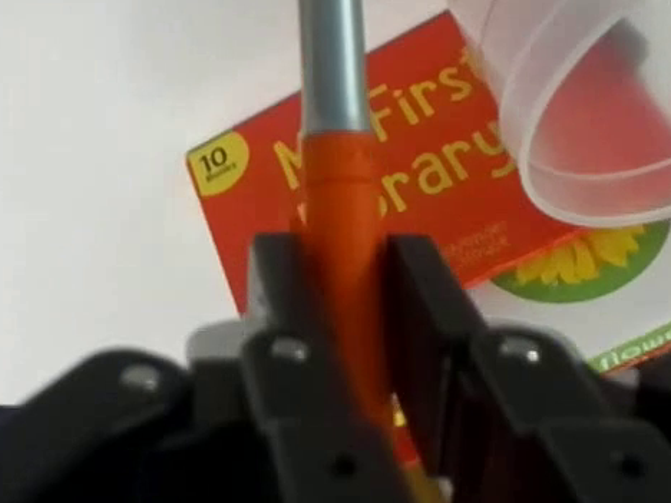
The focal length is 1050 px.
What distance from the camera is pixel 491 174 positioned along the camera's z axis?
326 mm

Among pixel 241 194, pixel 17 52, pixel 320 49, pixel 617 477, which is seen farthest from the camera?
pixel 241 194

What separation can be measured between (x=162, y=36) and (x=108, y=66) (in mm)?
20

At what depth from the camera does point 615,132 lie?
0.285m

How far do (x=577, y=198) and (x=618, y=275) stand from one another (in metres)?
0.073

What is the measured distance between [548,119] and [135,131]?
0.456 feet

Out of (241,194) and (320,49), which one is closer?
(320,49)

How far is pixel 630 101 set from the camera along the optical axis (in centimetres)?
29.1

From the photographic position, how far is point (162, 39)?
0.319m

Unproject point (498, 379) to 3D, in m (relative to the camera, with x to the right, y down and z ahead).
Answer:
(0.018, 0.014, 0.127)

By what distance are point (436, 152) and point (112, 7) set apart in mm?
109

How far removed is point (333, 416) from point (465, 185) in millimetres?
224

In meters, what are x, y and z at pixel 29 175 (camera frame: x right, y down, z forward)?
(-0.103, -0.026, 0.344)

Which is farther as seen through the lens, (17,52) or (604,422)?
(17,52)

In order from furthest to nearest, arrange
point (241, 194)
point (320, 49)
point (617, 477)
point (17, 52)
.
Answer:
point (241, 194)
point (17, 52)
point (320, 49)
point (617, 477)

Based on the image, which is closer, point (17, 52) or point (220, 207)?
point (17, 52)

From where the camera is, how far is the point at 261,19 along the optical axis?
32.8cm

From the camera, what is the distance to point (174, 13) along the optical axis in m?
0.312

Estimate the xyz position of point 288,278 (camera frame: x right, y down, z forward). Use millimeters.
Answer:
(-7, 4, 151)

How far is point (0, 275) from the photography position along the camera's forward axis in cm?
38.2

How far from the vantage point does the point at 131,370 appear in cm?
11.8

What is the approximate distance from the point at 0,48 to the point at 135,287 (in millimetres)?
142

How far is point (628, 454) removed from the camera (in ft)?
0.352
